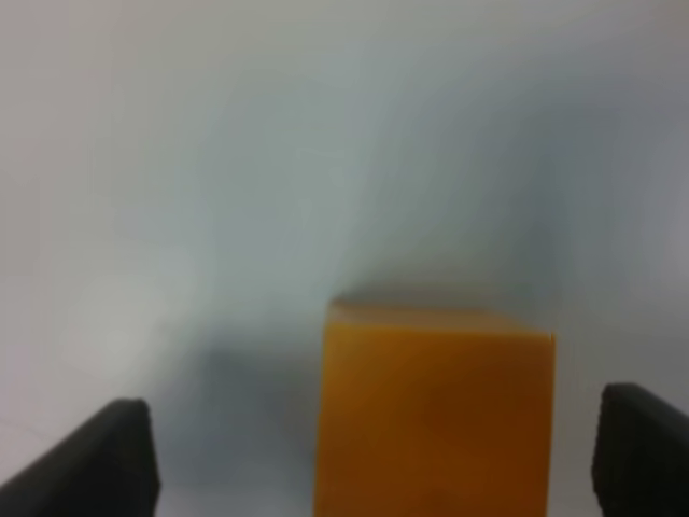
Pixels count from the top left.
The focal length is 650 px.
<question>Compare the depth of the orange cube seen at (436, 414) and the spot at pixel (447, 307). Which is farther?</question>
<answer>spot at pixel (447, 307)</answer>
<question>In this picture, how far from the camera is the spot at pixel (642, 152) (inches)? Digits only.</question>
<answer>5.8</answer>
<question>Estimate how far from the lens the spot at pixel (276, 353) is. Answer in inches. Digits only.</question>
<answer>5.8</answer>
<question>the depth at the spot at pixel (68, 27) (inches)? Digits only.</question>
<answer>5.7</answer>
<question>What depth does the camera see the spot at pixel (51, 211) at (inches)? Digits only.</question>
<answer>5.7</answer>
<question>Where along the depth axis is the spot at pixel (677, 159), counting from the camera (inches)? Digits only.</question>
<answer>5.8</answer>
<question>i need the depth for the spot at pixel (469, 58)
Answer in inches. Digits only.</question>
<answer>5.8</answer>
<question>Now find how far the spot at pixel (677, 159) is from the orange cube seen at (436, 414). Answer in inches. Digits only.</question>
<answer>3.5</answer>
